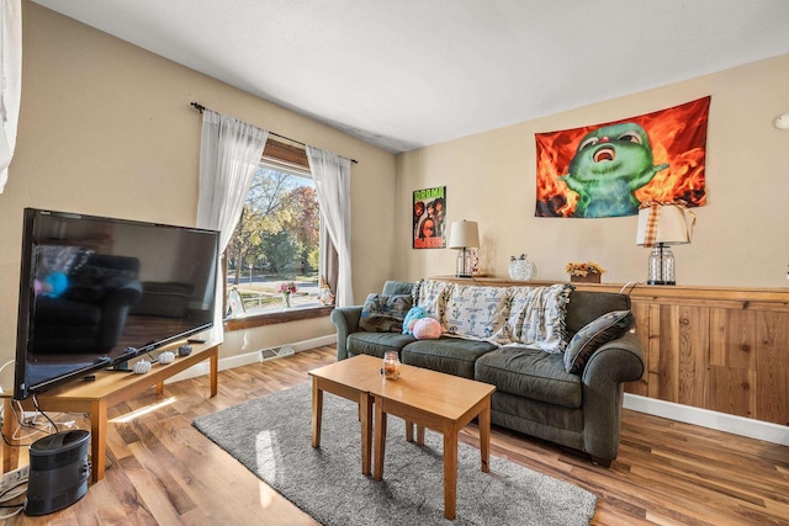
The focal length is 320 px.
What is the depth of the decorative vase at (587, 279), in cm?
285.7
